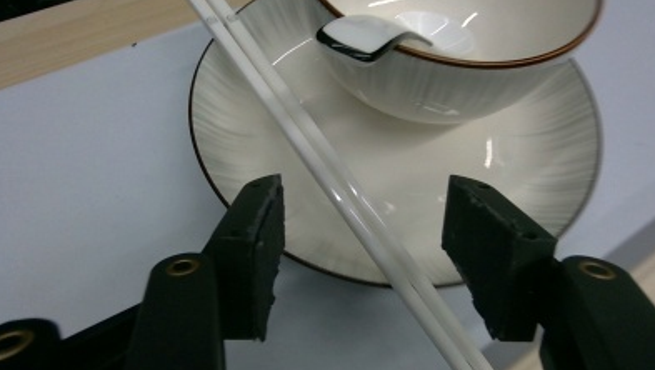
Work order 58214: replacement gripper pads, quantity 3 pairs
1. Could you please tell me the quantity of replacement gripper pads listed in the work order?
3 pairs
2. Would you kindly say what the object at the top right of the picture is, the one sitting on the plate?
It is a white bowl with a brown rim.
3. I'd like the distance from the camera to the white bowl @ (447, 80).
118 millimetres
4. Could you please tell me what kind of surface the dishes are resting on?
A smooth, pale white surface
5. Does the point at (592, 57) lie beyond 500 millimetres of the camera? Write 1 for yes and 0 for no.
0
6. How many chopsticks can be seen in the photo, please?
There are two chopsticks.
